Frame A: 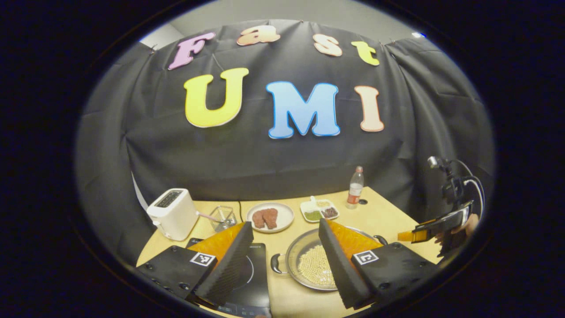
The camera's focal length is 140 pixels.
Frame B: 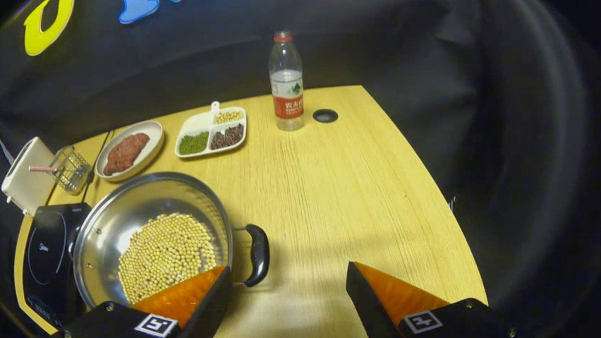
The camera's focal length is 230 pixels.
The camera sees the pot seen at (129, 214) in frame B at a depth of twelve inches.
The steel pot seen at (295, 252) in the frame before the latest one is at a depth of fourteen inches.
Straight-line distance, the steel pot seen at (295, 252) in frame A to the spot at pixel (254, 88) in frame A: thirty-two inches.
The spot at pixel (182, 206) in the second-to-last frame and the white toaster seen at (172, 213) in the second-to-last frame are three inches apart.
